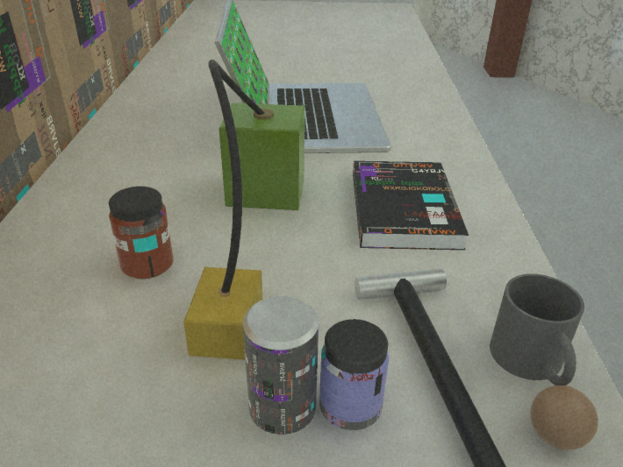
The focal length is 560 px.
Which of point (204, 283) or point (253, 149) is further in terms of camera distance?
point (253, 149)

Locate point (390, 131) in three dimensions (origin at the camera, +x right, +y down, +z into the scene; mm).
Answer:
(155, -199, 1102)

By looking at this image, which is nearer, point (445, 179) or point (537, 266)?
point (537, 266)

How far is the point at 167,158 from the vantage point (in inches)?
39.16

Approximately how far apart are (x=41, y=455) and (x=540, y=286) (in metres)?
0.53

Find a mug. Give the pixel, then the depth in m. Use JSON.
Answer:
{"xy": [533, 336], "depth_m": 0.560}

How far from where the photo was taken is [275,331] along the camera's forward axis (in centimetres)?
47.1

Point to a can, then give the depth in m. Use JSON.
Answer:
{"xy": [281, 364], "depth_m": 0.470}

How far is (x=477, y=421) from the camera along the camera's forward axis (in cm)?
51.6

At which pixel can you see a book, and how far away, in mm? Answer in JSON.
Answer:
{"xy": [406, 207], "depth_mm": 822}

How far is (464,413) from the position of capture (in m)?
0.53

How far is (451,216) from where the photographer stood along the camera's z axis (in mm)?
803

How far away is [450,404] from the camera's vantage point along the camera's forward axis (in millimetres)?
540

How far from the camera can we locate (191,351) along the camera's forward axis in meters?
0.60

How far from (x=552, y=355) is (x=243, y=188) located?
1.571ft

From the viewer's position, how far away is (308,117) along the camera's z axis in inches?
44.09

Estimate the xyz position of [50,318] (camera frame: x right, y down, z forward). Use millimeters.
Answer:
(-306, 100, 654)

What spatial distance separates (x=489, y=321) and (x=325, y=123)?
56.7 cm

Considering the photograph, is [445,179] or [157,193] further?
[445,179]

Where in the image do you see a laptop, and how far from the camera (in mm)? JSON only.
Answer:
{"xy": [326, 104], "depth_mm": 1179}

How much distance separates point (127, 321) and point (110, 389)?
0.10 metres
